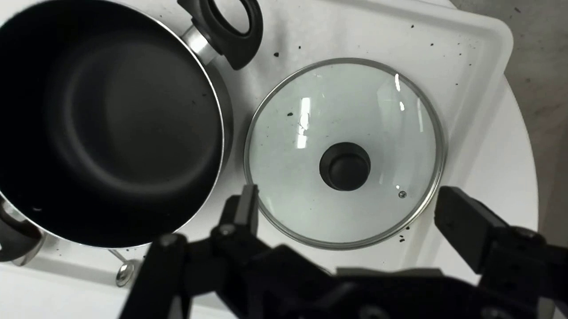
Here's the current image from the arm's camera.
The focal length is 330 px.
dist the white rectangular tray at (x=377, y=37) to the spot at pixel (x=121, y=134) (inches) = 13
measured depth of the white rectangular tray at (x=377, y=37) (inches) = 15
the uncovered round black pot at (x=133, y=128) z distance from camera (inches) = 17
sensor-to-spot at pixel (x=107, y=81) distance (inches) = 16
